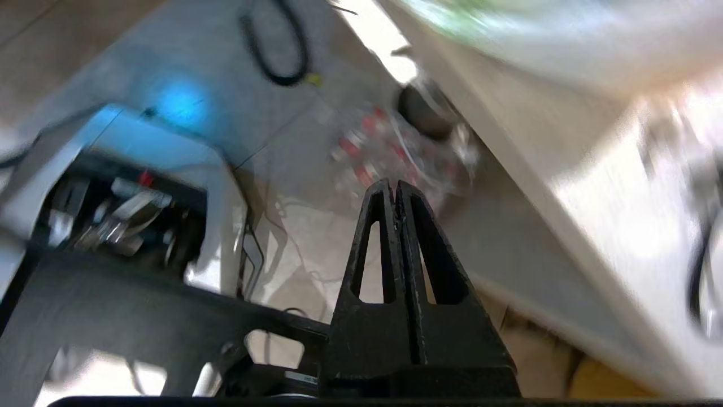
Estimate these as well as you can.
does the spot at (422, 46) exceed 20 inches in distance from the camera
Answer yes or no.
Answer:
no
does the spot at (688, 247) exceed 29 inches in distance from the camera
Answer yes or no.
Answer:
no
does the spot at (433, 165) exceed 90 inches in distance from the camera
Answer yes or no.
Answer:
no
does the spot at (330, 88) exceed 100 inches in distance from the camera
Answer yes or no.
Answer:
no
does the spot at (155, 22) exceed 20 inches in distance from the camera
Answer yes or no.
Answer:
yes
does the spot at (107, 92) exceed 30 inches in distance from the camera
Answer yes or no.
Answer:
yes
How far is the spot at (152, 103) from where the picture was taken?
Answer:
38.4 inches
